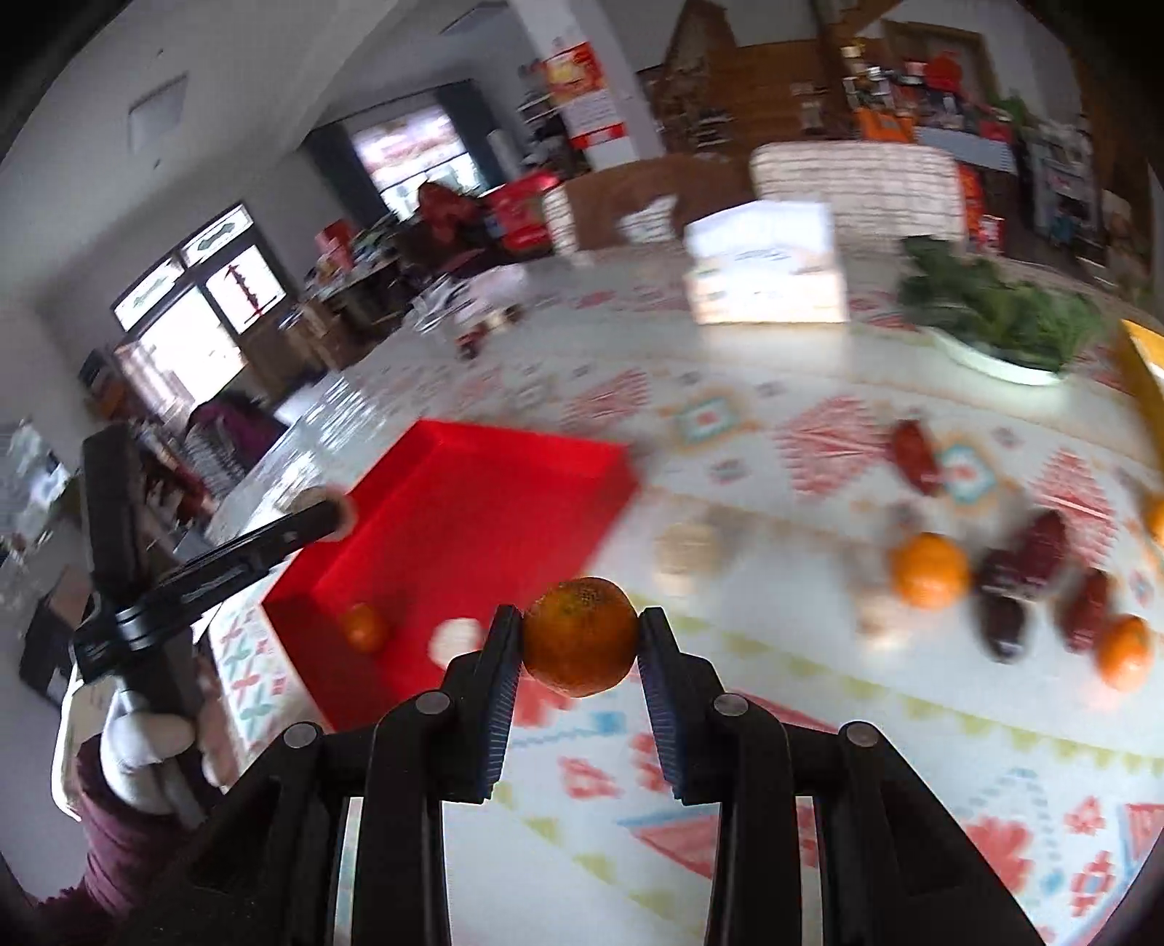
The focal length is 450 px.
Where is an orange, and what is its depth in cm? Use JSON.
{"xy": [580, 632], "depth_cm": 10.7}
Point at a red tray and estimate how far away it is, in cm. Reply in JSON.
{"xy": [474, 517], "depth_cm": 32.5}
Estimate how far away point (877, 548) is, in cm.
19.3
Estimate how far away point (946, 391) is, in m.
0.233
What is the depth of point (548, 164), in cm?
232.2
